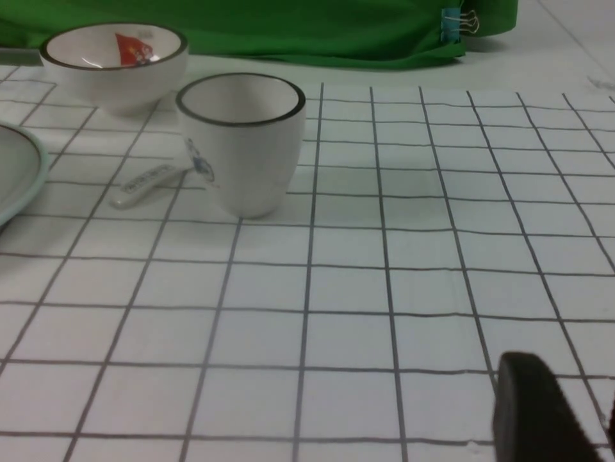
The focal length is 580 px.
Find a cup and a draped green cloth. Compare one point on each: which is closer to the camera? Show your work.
Cup: at (239, 110), depth: about 39.7 cm
Draped green cloth: at (376, 34), depth: about 62.8 cm
Compare the depths: 39.7 < 62.8
Closer to the camera: cup
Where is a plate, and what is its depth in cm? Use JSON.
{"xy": [3, 181], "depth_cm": 39.1}
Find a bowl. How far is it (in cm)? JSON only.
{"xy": [123, 84], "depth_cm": 45.9}
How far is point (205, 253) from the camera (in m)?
0.365
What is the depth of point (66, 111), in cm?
50.0
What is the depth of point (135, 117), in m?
0.502
